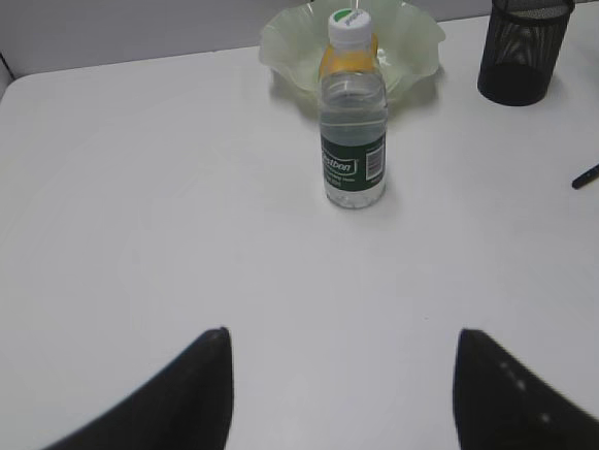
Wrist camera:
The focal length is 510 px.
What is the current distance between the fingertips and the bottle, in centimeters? roughly 30.6 centimetres
